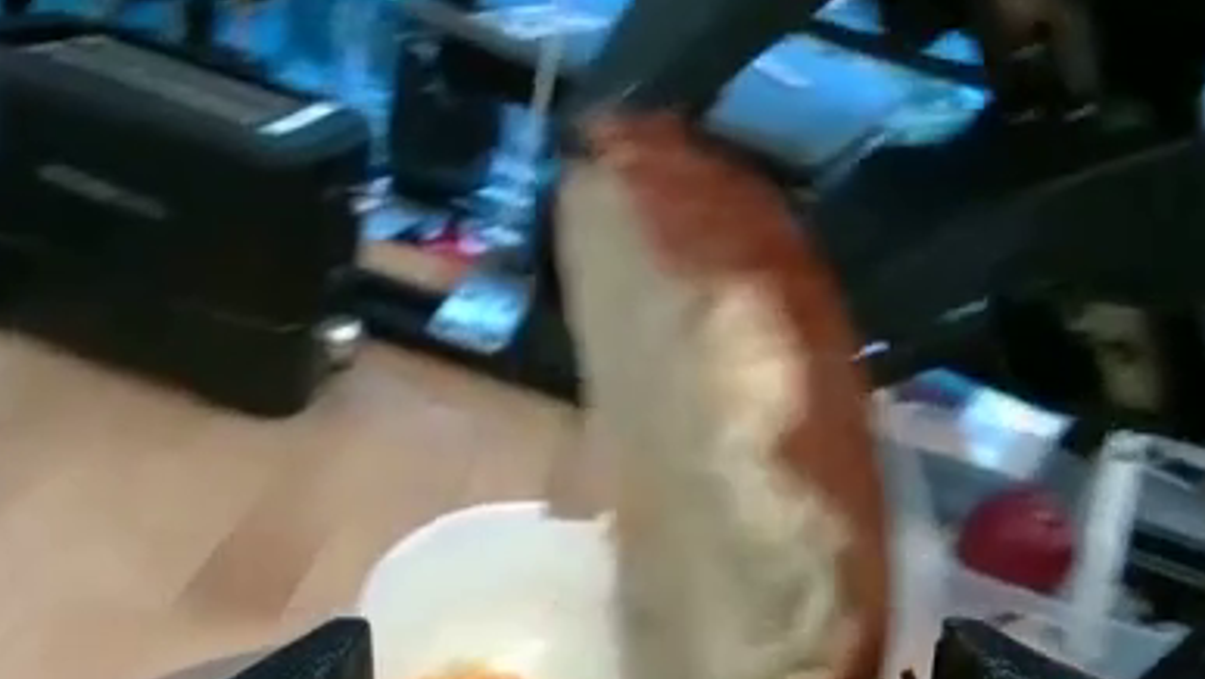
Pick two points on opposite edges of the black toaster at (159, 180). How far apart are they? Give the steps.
Physical size ≈ 18.8 cm
Edges: (111, 362), (194, 52)
Apparent size = √((194 − 111)² + (362 − 52)²) = 321 px
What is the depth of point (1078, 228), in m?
0.141
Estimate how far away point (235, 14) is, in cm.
207.7
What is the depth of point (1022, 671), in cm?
9.0
